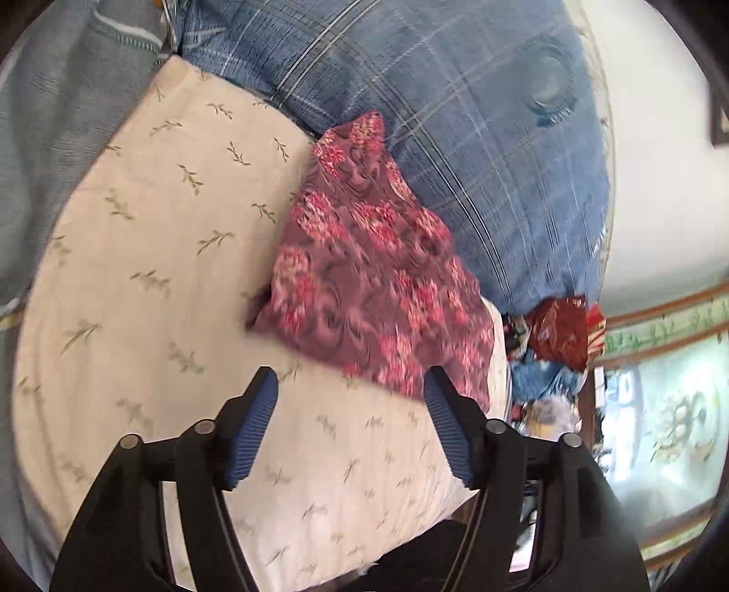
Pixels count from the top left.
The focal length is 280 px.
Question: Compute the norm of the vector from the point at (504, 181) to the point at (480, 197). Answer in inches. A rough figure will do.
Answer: 2

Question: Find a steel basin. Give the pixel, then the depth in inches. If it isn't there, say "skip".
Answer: skip

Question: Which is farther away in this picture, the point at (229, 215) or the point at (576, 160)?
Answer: point at (576, 160)

